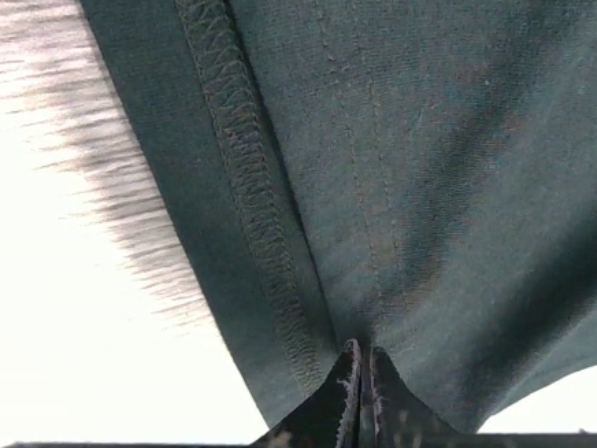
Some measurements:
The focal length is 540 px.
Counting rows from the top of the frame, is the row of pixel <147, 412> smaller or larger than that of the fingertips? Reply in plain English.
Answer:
The row number is larger for pixel <147, 412>.
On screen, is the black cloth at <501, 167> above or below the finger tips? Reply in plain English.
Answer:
In the picture, the black cloth at <501, 167> is above the finger tips.
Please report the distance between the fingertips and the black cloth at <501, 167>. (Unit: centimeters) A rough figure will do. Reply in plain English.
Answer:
From the fingertips, the distance to the black cloth at <501, 167> comes to 6 cm.
